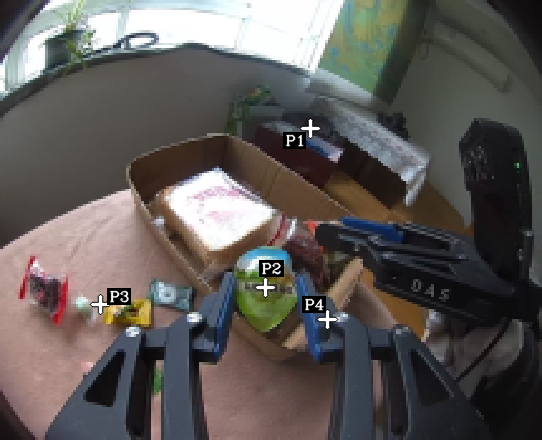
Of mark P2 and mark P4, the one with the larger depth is mark P2.
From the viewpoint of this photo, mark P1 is 86.7 centimeters away.
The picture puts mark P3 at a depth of 14.5 centimeters.
